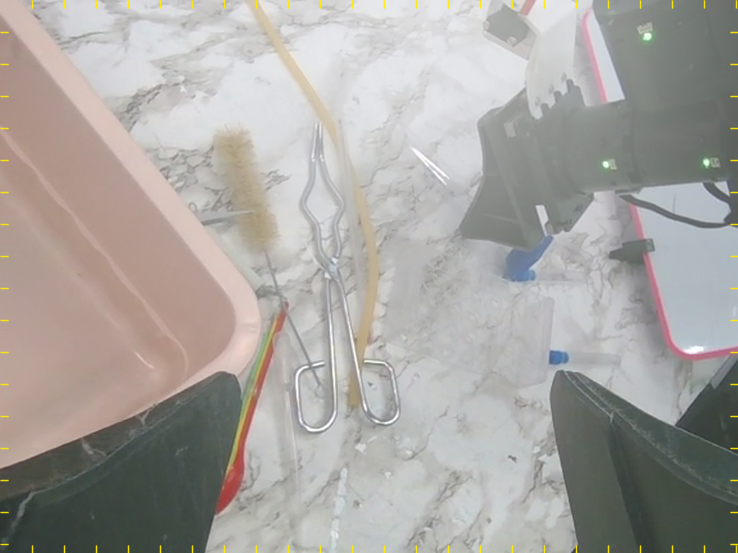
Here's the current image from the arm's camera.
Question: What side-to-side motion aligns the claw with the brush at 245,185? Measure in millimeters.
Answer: left 121 mm

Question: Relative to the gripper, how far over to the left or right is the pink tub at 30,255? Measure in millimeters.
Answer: left 225 mm

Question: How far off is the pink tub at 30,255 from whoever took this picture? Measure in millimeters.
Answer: 325 mm

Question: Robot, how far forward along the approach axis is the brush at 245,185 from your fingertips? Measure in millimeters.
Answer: 251 mm

